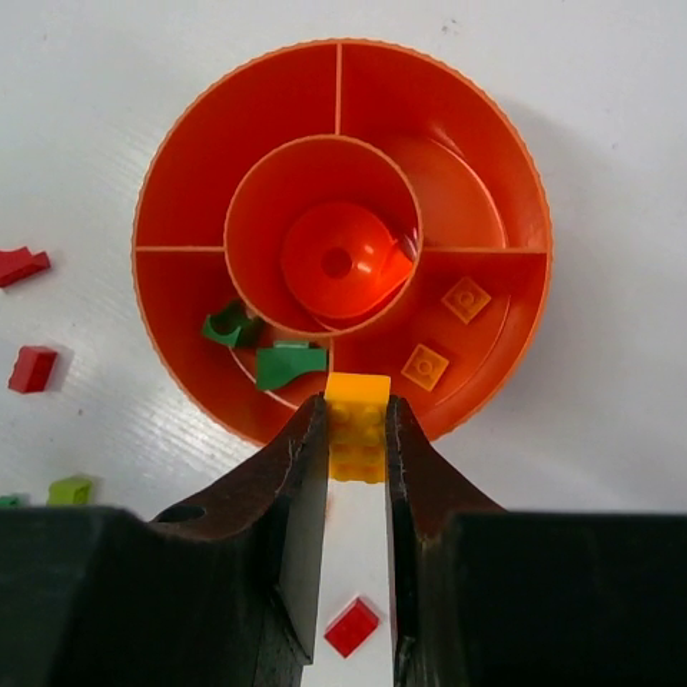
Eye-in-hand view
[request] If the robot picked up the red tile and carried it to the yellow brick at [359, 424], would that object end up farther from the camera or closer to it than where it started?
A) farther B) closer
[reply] B) closer
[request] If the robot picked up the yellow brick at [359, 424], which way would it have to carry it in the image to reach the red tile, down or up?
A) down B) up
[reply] A) down
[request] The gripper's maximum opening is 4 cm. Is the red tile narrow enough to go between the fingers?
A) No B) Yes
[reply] B) Yes
